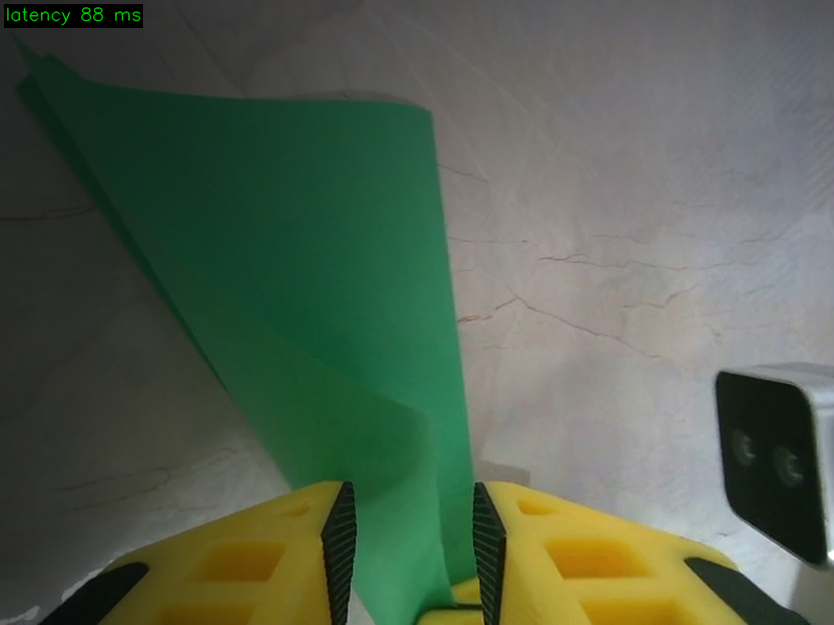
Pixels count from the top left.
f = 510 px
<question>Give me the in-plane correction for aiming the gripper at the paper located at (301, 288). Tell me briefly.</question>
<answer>Roughly 0.024 meters left and 0.029 meters up.</answer>
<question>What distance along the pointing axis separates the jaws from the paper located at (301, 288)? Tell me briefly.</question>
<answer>About 0.033 meters along the axis.</answer>
